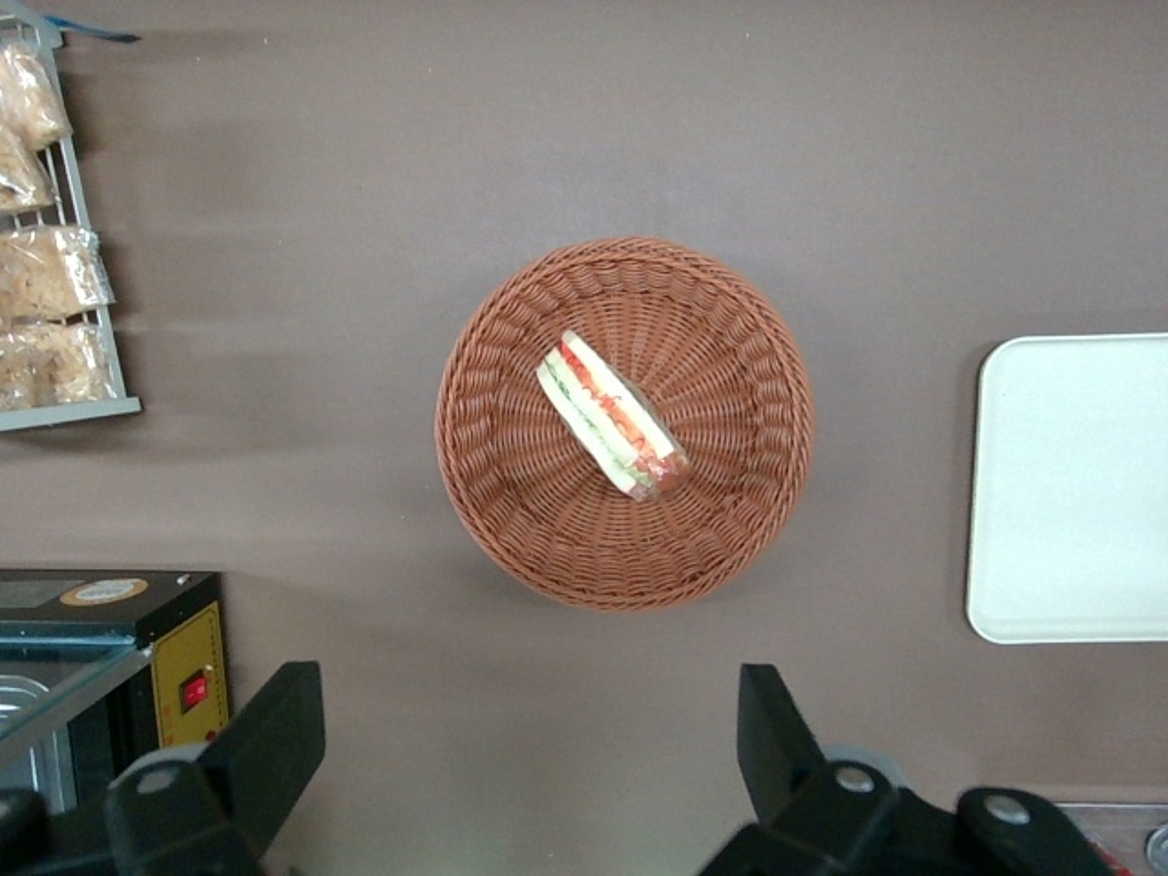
Q1. Measure the width of the sandwich at (x=612, y=413) from the image. Roughly is fine.
A1. Approx. 5 cm.

Q2. Quick one: the tray at (x=1077, y=490) or the sandwich at (x=612, y=413), which is farther out from the camera?
A2. The tray.

